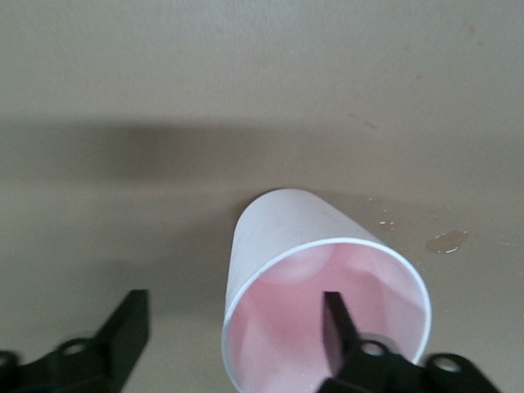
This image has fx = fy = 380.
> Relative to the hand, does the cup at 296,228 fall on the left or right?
It's right for the cup at 296,228.
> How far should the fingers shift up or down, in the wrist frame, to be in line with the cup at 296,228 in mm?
Looks like 39 mm up.
